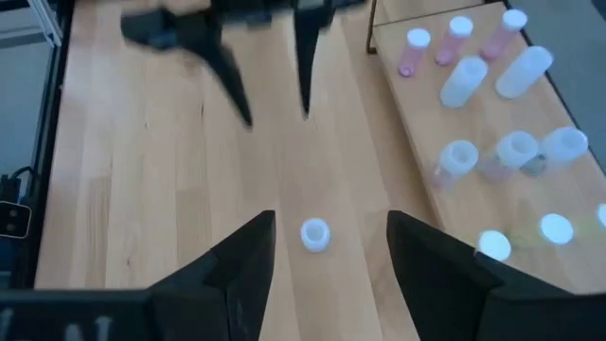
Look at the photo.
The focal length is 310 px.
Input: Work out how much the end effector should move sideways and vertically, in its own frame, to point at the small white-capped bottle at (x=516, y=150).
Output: Right by 21.0 cm, down by 3.8 cm
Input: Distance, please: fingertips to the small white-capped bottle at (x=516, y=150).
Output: Approx. 29.5 cm
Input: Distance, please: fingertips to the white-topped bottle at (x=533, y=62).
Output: Approx. 36.6 cm
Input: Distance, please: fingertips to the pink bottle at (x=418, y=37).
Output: Approx. 32.8 cm
